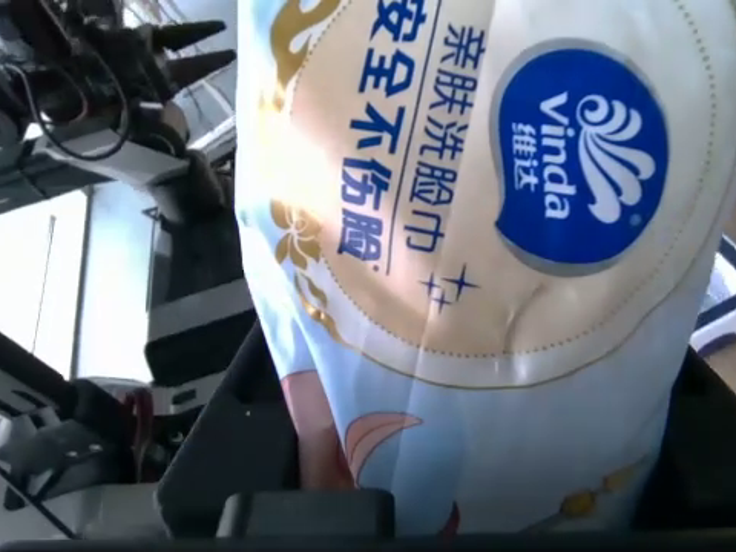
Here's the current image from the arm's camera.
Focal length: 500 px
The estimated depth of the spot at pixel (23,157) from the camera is 58.4 centimetres.
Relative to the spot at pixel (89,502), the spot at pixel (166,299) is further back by 12.2 centimetres.
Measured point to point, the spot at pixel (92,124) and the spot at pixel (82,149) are 3.2 centimetres apart.
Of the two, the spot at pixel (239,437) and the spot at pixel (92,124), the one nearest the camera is the spot at pixel (239,437).
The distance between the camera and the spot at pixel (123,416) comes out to 47.3 centimetres.
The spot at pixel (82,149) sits 54.2 centimetres from the camera.
